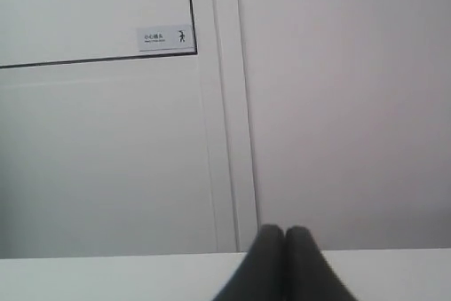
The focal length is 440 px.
What's the actual width across the small label at (166, 37)? No need to be exact.
6cm
What size is the small label at (166, 37) along its longest edge? No need to be exact.
12cm
Work out how far the small label at (166, 37) is from the camera's viewpoint. No need to be exact.
94cm
